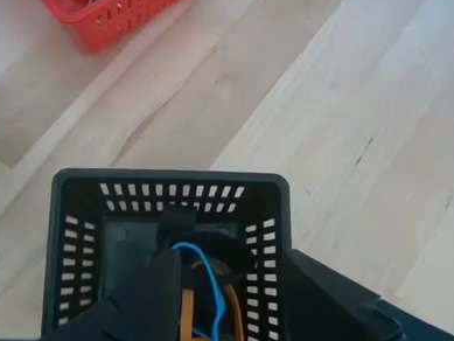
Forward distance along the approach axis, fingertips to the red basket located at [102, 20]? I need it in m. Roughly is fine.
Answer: 0.14 meters.
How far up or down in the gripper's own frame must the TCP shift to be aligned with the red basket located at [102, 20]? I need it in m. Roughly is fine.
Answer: Up by 0.08 meters.
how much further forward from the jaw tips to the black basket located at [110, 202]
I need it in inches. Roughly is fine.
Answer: 4 inches.
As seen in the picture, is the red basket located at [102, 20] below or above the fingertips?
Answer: Above.
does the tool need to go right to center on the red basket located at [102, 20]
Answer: No.
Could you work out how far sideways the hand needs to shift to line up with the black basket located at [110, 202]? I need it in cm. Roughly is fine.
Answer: Left by 6 centimeters.
